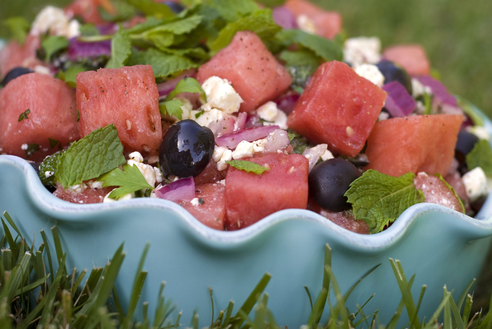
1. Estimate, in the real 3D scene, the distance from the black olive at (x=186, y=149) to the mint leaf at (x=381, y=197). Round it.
Close to 7 cm.
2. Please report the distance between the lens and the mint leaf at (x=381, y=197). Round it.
Maybe 24 cm.
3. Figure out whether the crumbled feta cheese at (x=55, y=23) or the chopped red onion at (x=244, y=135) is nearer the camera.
The chopped red onion, I think.
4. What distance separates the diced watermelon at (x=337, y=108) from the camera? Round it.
That's 25 cm.
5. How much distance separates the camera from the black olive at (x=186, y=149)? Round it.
It's roughly 22 cm from the lens.
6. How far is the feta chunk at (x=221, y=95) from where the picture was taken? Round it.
Somewhere near 25 cm.
